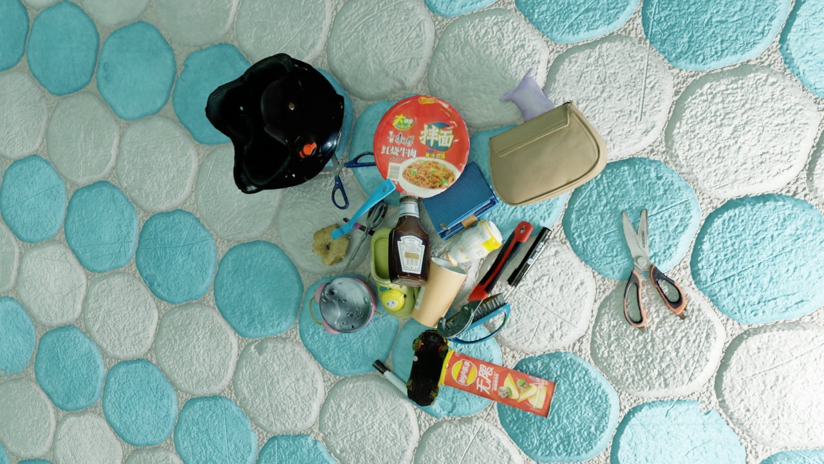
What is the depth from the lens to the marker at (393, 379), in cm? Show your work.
Edges: (373, 362), (409, 392)
Actual size across the line of sight ≈ 9.8 cm
Apparent size = sqrt((409 - 373)^2 + (392 - 362)^2) = 47 px
Focal length ≈ 590 px
Distance = focal length * actual size / apparent size = 590 * 9.8 / 47 = 123.0 cm
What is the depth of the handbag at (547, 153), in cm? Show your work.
Edges: (492, 185), (599, 135)
Actual size across the line of sight ≈ 21.3 cm
Apparent size = sqrt((599 - 492)^2 + (185 - 135)^2) = 118 px
Distance = focal length * actual size / apparent size = 590 * 21.3 / 118 = 106.5 cm
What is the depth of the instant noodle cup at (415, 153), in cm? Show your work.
Edges: (420, 95), (420, 198)
Actual size across the line of sight ≈ 20.1 cm
Apparent size = 198 - 95 = 103 px
Distance = focal length * actual size / apparent size = 590 * 20.1 / 103 = 115.1 cm
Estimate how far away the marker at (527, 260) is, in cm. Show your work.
Edges: (549, 228), (510, 286)
Actual size across the line of sight ≈ 13.2 cm
Apparent size = sqrt((549 - 510)^2 + (286 - 228)^2) = 70 px
Distance = focal length * actual size / apparent size = 590 * 13.2 / 70 = 111.3 cm
